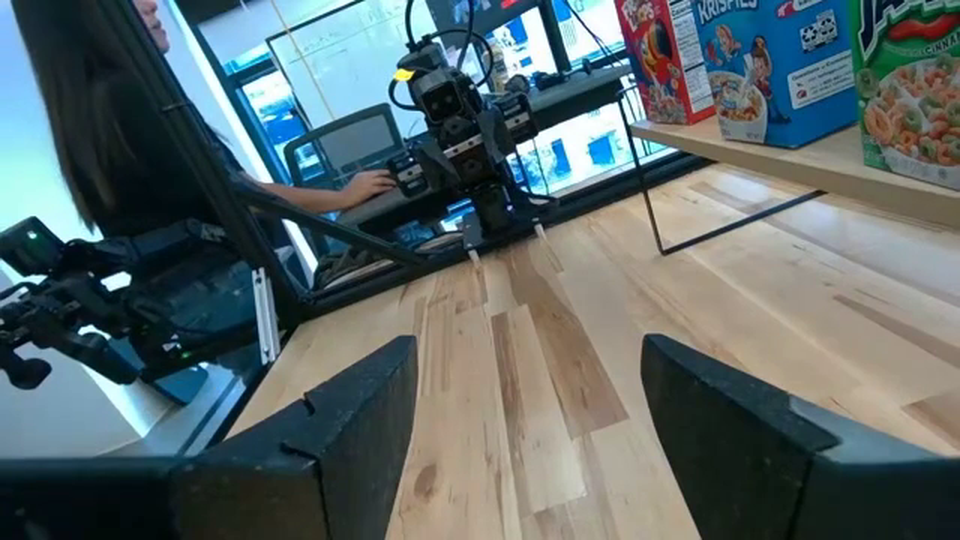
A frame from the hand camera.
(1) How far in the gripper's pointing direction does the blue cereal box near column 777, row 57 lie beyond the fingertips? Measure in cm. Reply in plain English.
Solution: The forward distance from the fingertips along the approach axis to the blue cereal box near column 777, row 57 is 16.8 centimetres.
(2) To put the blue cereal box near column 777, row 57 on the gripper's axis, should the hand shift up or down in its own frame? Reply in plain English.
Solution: In the gripper frame, pointing straight at the blue cereal box near column 777, row 57 requires the gripper to move up.
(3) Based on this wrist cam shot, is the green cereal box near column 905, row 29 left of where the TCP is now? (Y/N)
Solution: N.
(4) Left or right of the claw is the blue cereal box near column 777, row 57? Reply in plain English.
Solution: Compared with the jaws, the blue cereal box near column 777, row 57 is off to the right.
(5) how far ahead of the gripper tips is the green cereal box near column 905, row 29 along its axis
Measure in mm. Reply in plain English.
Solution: Looking down the gripper's axis, the fingertips are behind the green cereal box near column 905, row 29 by 88 millimetres.
